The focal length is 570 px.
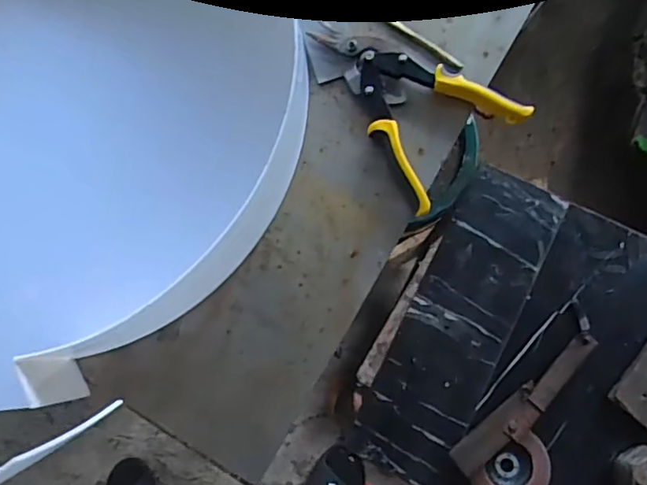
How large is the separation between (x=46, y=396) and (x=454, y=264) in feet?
1.599

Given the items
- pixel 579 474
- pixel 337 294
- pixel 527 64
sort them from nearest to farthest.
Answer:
pixel 337 294, pixel 579 474, pixel 527 64

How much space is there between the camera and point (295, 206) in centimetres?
57.5

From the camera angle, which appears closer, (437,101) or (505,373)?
(437,101)

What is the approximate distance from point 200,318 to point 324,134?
22.7 centimetres

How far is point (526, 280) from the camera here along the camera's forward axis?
721 mm

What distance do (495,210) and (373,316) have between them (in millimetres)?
583

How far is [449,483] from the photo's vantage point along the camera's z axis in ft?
2.203

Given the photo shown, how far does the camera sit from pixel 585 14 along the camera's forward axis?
1.335 meters

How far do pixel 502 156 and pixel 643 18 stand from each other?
42.6 centimetres

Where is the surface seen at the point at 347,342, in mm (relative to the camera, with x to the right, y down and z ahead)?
(55, 225, 1268)

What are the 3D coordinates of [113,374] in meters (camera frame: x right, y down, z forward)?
(-0.208, 0.131, 0.562)

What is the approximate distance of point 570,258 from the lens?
721 mm

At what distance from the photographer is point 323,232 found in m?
0.570

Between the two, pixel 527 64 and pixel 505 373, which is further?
pixel 527 64

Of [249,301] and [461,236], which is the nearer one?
[249,301]

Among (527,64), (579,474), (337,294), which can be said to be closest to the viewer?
(337,294)

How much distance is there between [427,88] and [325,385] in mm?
839

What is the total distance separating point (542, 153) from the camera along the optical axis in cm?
130.3

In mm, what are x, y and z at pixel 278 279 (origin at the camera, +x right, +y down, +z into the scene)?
(-45, 37, 564)

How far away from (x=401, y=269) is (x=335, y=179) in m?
0.733

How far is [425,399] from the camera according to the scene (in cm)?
70.3

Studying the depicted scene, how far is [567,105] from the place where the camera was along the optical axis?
1334 millimetres
